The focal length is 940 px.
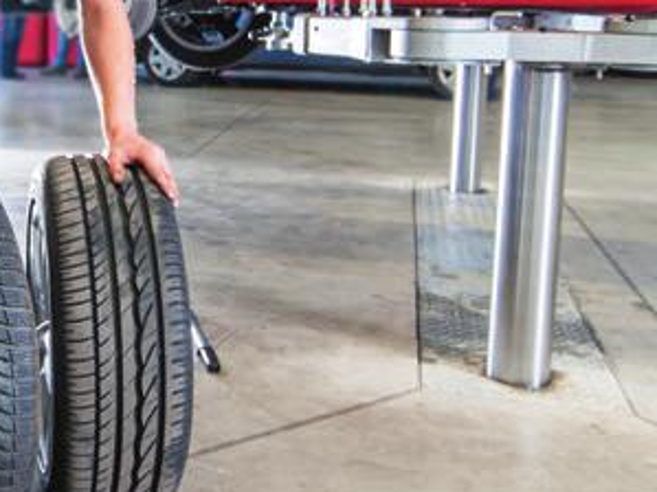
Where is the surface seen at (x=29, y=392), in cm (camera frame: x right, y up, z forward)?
(-41, -20, 126)

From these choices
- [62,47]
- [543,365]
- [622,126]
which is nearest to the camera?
[543,365]

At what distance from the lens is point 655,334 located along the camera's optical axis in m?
2.71

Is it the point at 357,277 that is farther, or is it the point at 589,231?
the point at 589,231

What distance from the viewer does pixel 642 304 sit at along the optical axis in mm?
2959

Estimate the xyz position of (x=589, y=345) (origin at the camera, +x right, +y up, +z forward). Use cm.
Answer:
(61, -23, 257)

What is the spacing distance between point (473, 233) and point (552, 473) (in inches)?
71.2

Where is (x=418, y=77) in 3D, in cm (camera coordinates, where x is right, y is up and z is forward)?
(78, 152, 875)

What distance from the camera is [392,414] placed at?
2052 millimetres

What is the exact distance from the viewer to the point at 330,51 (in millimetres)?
2262

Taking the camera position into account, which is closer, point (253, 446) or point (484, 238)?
point (253, 446)

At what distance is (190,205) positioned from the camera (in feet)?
12.4

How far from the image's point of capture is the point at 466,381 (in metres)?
2.27

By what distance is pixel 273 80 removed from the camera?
340 inches

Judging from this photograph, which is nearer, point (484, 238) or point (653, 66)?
point (653, 66)

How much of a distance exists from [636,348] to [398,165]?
2.44m

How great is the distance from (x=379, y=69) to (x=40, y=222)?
24.7 ft

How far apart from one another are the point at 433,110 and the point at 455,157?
3.05 metres

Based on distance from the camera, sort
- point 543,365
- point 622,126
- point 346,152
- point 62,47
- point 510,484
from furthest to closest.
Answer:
point 62,47, point 622,126, point 346,152, point 543,365, point 510,484

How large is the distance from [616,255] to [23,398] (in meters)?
2.59

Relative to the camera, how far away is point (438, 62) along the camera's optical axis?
2168mm

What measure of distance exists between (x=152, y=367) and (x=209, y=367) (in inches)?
32.3

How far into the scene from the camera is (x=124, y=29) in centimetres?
151
